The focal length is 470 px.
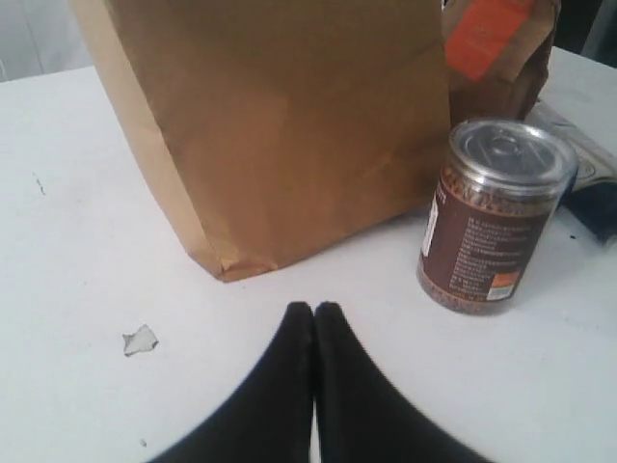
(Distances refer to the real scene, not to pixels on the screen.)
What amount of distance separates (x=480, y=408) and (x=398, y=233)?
0.517 ft

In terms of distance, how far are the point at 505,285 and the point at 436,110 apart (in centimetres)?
12.9

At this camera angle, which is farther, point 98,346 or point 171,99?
point 98,346

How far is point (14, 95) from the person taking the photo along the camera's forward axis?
57.2cm

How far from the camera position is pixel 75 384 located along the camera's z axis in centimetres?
28.1

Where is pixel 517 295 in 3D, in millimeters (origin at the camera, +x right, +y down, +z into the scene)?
(156, 64, 356)

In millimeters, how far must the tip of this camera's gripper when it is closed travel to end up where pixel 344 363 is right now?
34

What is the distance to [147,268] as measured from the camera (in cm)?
35.8

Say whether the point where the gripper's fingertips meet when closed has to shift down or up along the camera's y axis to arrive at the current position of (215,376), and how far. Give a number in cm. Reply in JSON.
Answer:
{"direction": "down", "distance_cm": 6.9}

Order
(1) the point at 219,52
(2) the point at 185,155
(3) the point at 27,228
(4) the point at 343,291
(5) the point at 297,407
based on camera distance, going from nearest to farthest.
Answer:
(5) the point at 297,407 < (1) the point at 219,52 < (2) the point at 185,155 < (4) the point at 343,291 < (3) the point at 27,228

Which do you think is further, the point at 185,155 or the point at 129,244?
the point at 129,244

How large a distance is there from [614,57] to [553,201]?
2738mm

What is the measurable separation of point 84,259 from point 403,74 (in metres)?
0.268

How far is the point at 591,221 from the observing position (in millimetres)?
415

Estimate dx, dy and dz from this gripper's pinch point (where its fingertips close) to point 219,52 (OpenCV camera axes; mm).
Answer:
(-47, -113, 125)

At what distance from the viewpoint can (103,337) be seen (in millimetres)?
308

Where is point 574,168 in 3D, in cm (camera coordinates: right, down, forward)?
(15.3, -2.4, 27.5)

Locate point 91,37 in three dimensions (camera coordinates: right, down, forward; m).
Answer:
(-0.112, -0.090, 0.249)

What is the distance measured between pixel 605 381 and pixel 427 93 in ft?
0.711

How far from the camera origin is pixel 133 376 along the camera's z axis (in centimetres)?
28.6

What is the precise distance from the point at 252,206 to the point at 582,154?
340mm

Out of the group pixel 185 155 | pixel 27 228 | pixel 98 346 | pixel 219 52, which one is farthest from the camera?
pixel 27 228

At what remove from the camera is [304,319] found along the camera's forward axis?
10.4cm

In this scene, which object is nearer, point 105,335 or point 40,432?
point 40,432

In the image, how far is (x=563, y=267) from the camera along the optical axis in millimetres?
382

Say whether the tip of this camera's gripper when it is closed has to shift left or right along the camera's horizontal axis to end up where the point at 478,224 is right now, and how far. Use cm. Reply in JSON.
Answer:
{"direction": "right", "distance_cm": 10.1}

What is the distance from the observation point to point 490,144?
0.963 feet
